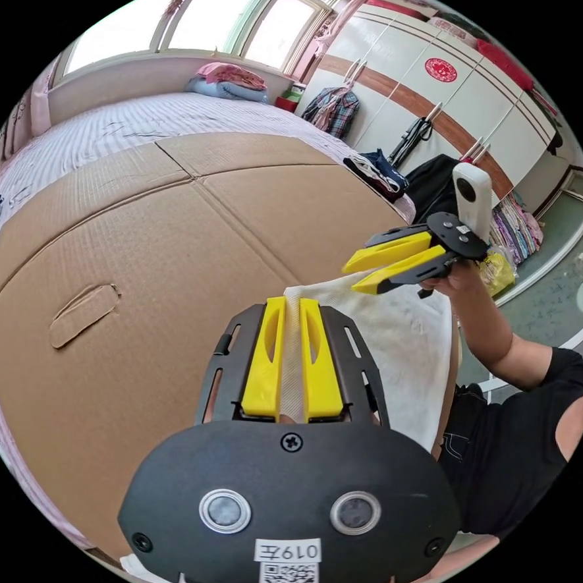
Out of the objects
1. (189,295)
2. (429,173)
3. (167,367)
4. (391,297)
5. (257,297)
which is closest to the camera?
(167,367)

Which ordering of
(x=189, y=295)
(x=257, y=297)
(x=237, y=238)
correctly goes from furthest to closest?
(x=237, y=238) → (x=257, y=297) → (x=189, y=295)

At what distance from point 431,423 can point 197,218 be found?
2.180 ft

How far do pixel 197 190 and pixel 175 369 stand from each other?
0.363 m

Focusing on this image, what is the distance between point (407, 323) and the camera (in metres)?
0.401

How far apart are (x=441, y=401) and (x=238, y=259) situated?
569 millimetres

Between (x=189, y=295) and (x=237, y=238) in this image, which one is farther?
(x=237, y=238)

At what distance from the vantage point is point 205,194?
0.352 metres

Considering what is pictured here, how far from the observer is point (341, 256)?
0.423m

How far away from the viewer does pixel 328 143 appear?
1210 mm

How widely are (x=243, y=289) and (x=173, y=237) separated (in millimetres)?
155

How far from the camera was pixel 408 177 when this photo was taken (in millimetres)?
1746

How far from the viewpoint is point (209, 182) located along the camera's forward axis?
377mm

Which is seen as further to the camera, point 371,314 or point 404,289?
point 404,289

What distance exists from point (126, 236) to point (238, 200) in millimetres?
243

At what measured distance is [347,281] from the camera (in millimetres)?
349

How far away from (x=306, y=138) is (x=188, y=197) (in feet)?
3.849

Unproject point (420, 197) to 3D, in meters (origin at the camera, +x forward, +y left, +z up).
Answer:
(1.748, -1.534, 1.127)

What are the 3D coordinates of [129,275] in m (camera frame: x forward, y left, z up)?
(0.211, 0.239, 0.027)

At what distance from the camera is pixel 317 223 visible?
1.485 feet

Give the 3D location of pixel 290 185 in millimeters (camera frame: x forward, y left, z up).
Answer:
(507, 2, 317)

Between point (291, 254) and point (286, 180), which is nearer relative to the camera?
point (291, 254)

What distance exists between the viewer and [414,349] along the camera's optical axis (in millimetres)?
373
